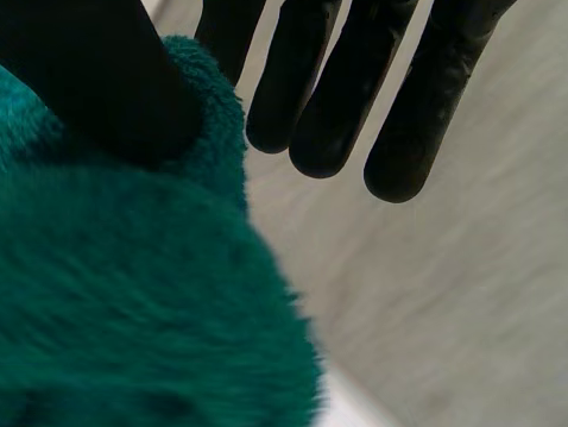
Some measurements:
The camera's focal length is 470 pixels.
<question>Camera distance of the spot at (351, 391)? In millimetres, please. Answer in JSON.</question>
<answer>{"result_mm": 607}</answer>
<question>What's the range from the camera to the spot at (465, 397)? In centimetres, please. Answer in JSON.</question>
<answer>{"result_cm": 62.6}</answer>
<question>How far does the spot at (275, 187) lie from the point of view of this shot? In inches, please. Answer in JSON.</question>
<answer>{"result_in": 30.1}</answer>
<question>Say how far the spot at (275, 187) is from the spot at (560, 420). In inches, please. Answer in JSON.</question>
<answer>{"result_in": 18.8}</answer>
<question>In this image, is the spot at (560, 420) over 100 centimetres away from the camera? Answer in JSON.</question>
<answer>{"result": false}</answer>
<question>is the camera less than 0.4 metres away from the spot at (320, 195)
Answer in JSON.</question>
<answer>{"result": false}</answer>
